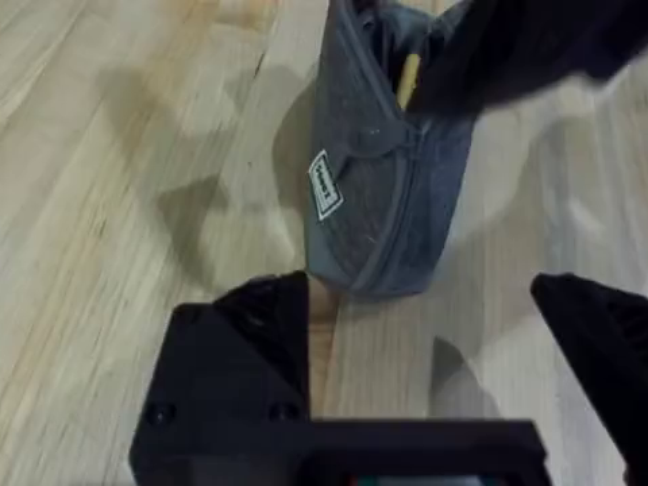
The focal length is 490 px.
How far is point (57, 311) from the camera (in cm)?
26.1
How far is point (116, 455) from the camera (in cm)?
23.5
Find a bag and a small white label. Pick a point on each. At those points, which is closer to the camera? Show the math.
Bag: pixel (388, 153), depth ≈ 24.2 cm
Small white label: pixel (324, 189), depth ≈ 28.1 cm
Depths: 24.2 < 28.1
Closer to the camera: bag
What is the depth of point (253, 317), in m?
0.16
